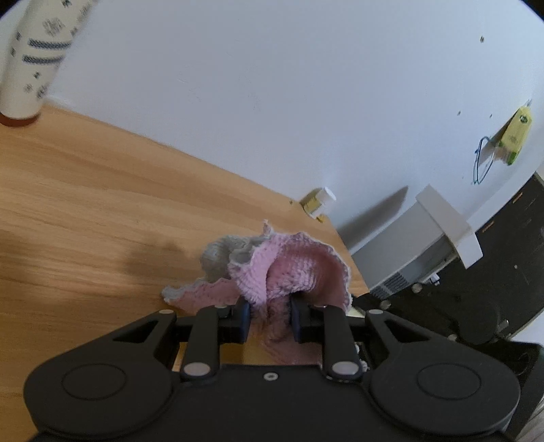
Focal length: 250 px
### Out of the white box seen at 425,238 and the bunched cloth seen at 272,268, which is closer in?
the bunched cloth

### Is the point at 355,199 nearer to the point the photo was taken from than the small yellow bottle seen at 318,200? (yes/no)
no

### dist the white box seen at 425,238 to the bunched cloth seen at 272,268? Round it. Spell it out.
fifty-nine centimetres

